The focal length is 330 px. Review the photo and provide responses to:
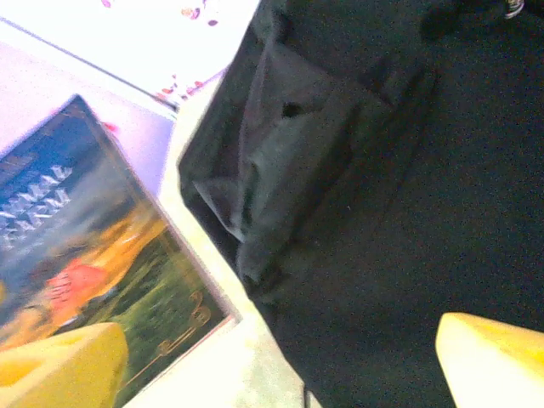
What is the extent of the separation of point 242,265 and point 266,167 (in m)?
0.091

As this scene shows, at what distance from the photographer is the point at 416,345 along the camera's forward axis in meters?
0.184

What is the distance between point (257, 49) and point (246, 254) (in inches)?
9.07

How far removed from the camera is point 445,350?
3.52 inches

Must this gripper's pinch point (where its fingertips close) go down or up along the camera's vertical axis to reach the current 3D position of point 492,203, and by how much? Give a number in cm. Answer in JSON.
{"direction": "up", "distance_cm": 3.7}

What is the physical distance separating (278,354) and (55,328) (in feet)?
0.689

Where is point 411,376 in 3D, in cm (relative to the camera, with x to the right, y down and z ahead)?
(7.5, 9.3, 17.8)

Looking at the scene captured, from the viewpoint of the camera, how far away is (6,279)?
0.208 meters

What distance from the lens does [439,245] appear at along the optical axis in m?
0.197

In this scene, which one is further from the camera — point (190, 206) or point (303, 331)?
point (190, 206)

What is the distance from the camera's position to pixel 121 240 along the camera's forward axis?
0.198 metres

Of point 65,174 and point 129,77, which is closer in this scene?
point 65,174

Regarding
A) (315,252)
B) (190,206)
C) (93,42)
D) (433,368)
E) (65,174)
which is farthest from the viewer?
(93,42)

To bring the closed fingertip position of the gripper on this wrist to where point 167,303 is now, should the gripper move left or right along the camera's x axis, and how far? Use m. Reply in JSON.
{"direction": "left", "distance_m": 0.060}

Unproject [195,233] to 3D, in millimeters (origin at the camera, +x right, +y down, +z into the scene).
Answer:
(-123, 45, 515)

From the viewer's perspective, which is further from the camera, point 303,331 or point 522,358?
point 303,331

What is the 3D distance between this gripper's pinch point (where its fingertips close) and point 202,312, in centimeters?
9.1

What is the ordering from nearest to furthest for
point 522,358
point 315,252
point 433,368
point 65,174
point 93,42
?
1. point 522,358
2. point 433,368
3. point 65,174
4. point 315,252
5. point 93,42

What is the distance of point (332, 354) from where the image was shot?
0.727ft

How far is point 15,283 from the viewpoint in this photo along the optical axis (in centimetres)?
20.6

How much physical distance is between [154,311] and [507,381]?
6.32 inches

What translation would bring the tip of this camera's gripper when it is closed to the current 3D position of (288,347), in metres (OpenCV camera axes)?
(0.009, 0.073, 0.160)

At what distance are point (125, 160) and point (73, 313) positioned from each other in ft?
0.325

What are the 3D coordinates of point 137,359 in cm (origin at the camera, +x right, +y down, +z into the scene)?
(-7.2, 8.1, 17.2)

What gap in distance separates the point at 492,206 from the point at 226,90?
0.315m

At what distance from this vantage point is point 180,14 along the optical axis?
518mm

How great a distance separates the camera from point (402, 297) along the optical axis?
0.205 meters
